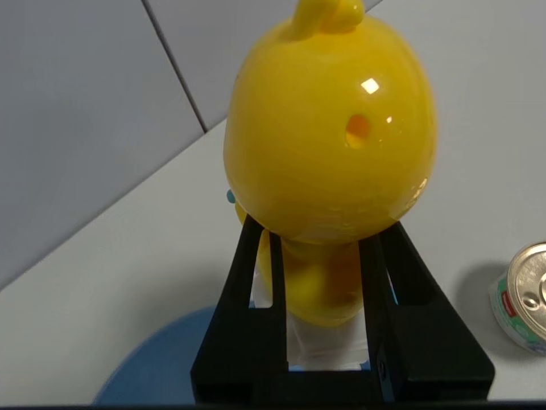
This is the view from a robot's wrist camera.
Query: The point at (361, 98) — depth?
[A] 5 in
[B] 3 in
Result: [B]
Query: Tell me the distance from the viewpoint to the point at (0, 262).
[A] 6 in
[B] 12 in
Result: [B]
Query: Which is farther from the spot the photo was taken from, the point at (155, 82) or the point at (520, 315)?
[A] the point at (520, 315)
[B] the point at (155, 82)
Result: [B]
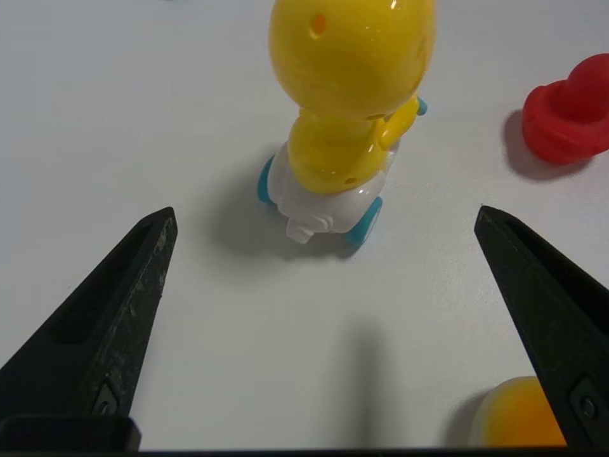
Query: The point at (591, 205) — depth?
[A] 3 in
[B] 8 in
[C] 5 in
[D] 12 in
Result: [B]
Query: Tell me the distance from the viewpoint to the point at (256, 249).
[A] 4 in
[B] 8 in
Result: [B]
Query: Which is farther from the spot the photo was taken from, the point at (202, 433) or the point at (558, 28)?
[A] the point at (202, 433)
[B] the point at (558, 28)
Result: [B]
